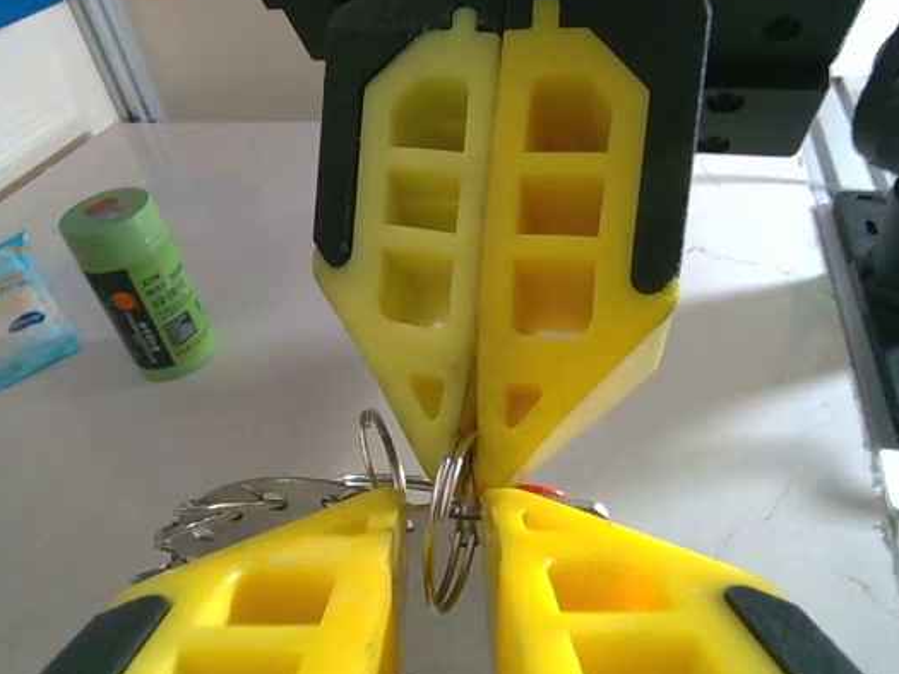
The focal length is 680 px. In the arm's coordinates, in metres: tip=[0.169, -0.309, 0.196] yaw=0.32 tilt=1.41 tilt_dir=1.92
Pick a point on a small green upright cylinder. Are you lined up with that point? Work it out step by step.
Small green upright cylinder: at (139, 283)
Spot straight below the gripper: (445, 523)
Error right in the picture ≈ -0.181 m
Error up in the picture ≈ 0.237 m
Picture right, in the arm's axes = (cos(yaw), sin(yaw)) = (cos(0.32), sin(0.32)) = (0.949, 0.315)
Picture up, in the arm's axes = (-sin(yaw), cos(yaw)) = (-0.315, 0.949)
Move = error right × picture right + error up × picture up = -0.181 × (0.949, 0.315) + 0.237 × (-0.315, 0.949) = (-0.246, 0.168) m
Target = tip + move = (0.169, -0.309) + (-0.246, 0.168) = (-0.077, -0.141) m
Distance to move = √((-0.246)² + 0.168²) = 0.298 m
Lined up (within 0.02 m)? 0.298 ≥ 0.02, so no
